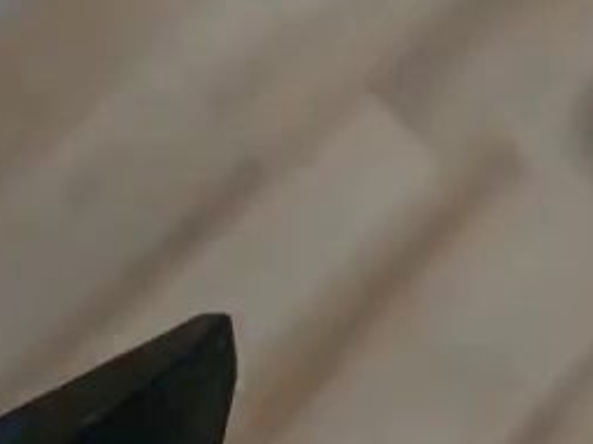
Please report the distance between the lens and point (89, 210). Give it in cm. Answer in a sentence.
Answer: I'd estimate 29.9 cm.
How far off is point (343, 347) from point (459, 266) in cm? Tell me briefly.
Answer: About 5.4 cm, straight-line.
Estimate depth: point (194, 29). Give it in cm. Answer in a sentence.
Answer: That's 30.5 cm.
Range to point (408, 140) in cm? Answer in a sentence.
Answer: It's roughly 29.5 cm from the lens.
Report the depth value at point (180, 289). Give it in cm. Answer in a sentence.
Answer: Its depth is about 29.3 cm.
